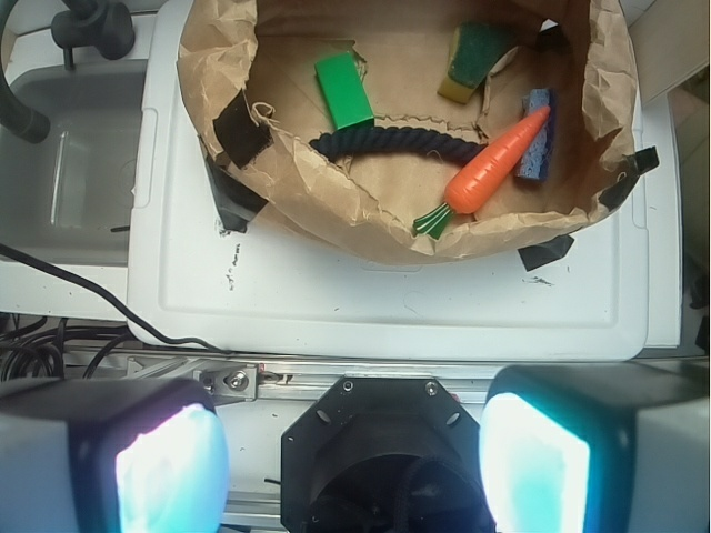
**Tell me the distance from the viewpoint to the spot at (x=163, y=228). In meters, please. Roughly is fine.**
0.29

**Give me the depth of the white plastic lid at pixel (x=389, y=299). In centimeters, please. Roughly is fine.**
28

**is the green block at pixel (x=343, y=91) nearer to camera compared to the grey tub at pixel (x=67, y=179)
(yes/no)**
yes

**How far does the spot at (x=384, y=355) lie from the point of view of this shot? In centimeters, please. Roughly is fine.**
28

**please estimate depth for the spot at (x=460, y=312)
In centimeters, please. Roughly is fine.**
28

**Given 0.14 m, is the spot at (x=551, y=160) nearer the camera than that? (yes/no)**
no

